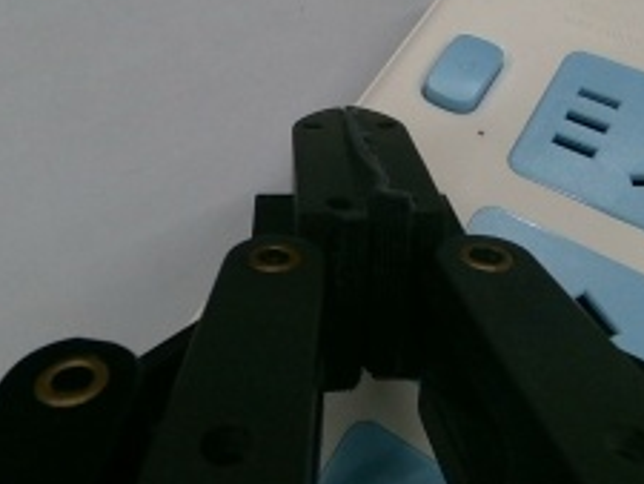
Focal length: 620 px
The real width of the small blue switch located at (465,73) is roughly 1.1 centimetres.
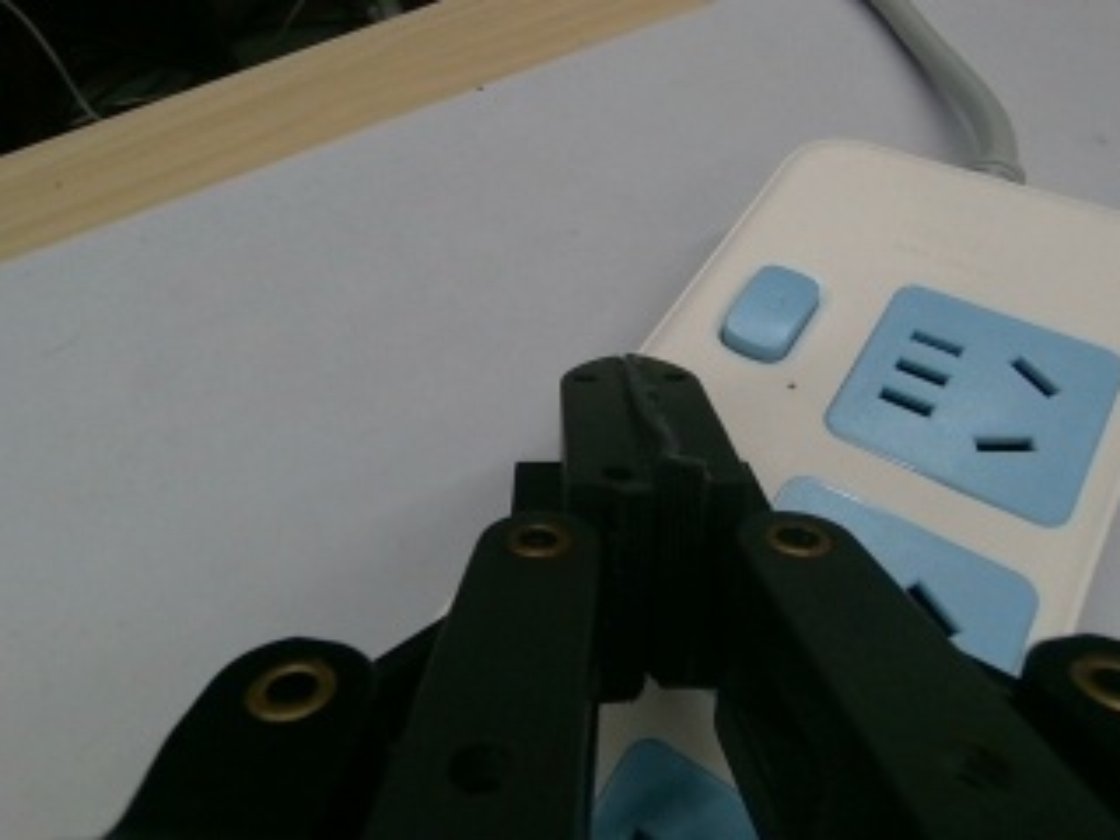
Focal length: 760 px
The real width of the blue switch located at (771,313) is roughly 1.2 centimetres.
